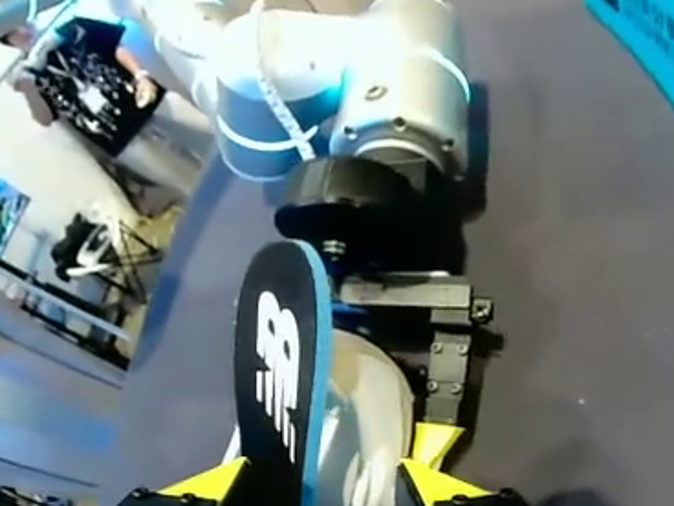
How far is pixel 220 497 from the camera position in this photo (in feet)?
0.27

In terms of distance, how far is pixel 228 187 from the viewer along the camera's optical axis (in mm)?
527

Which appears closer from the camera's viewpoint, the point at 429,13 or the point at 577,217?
the point at 577,217

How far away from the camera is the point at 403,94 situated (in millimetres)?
235

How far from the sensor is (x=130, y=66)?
57.07 inches

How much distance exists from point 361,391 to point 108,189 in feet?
10.38

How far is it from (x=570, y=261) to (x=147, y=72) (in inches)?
70.91

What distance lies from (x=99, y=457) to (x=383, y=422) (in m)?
0.73

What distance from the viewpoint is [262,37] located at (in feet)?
0.84

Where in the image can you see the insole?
[277, 365]

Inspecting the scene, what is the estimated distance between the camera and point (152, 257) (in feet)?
7.66

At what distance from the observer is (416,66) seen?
246 mm

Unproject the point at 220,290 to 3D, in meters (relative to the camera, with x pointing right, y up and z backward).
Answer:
(-0.125, -0.038, -0.401)

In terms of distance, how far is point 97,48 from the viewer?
139.8 centimetres

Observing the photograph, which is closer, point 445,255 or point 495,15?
point 445,255

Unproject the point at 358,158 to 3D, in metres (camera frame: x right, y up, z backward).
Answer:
(0.010, 0.044, -0.176)

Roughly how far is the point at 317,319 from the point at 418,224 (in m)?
0.10

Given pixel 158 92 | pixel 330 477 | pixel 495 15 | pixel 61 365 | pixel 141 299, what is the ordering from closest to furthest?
pixel 330 477, pixel 495 15, pixel 61 365, pixel 158 92, pixel 141 299
